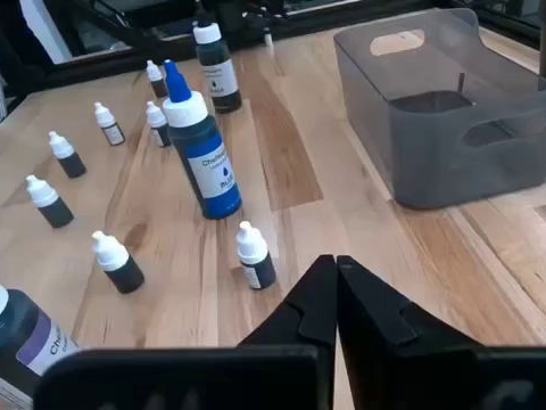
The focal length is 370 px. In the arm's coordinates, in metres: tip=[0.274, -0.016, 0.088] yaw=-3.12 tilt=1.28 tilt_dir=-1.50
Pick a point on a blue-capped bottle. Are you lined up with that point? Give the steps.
Blue-capped bottle: pixel (195, 134)
Going straight down, the gripper lands: below the picture
Error right in the picture ≈ -0.087 m
Error up in the picture ≈ 0.150 m
Picture right, in the arm's axes = (cos(yaw), sin(yaw)) = (cos(-3.12), sin(-3.12)) = (-1.000, -0.022)
Picture up, in the arm's axes = (-sin(yaw), cos(yaw)) = (0.022, -1.000)
Move = error right * picture right + error up * picture up = -0.087 * (-1.000, -0.022) + 0.150 * (0.022, -1.000) = (0.090, -0.148) m
New position = tip + move = (0.274, -0.016) + (0.090, -0.148) = (0.364, -0.164) m
Distance to move = sqrt(0.090^2 + (-0.148)^2) = 0.173 m
Lined up (within 0.02 m)? 0.173 >= 0.02, so no
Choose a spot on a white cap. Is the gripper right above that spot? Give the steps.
White cap: pixel (110, 252)
Going straight down, the gripper lands: below the picture
Error right in the picture ≈ -0.142 m
Error up in the picture ≈ 0.089 m
Picture right, in the arm's axes = (cos(yaw), sin(yaw)) = (cos(-3.12), sin(-3.12)) = (-1.000, -0.022)
Picture up, in the arm's axes = (-sin(yaw), cos(yaw)) = (0.022, -1.000)
Move = error right * picture right + error up * picture up = -0.142 * (-1.000, -0.022) + 0.089 * (0.022, -1.000) = (0.144, -0.086) m
New position = tip + move = (0.274, -0.016) + (0.144, -0.086) = (0.418, -0.102) m
Distance to move = sqrt(0.144^2 + (-0.086)^2) = 0.168 m
Lined up (within 0.02 m)? 0.168 >= 0.02, so no
